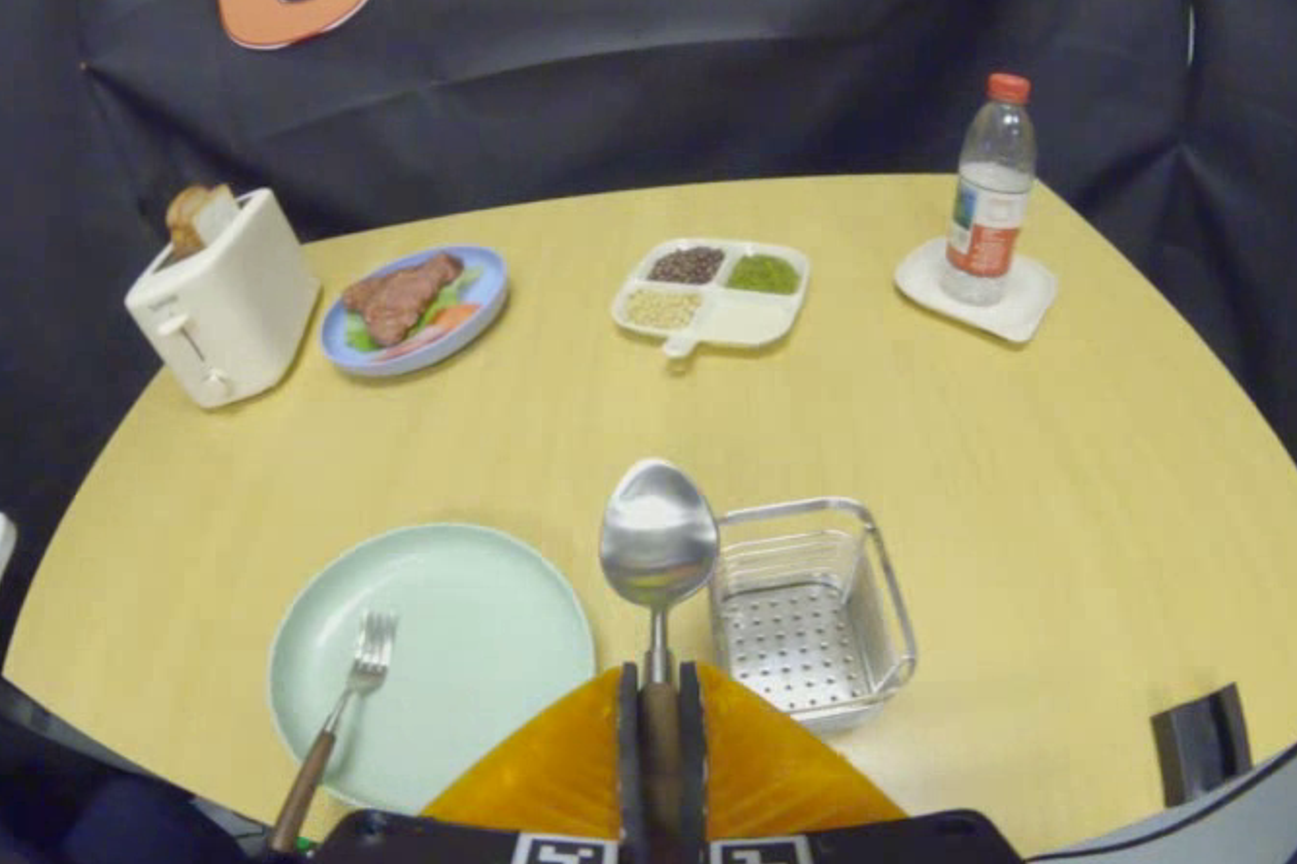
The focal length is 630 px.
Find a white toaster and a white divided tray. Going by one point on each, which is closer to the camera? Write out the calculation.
White toaster: at (222, 305), depth ≈ 43.1 cm
White divided tray: at (738, 321), depth ≈ 49.6 cm
Comparison: 43.1 < 49.6
Closer: white toaster
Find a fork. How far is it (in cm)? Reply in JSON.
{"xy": [377, 635], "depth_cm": 31.3}
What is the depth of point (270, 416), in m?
0.493
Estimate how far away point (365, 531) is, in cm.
38.4
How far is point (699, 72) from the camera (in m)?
0.746
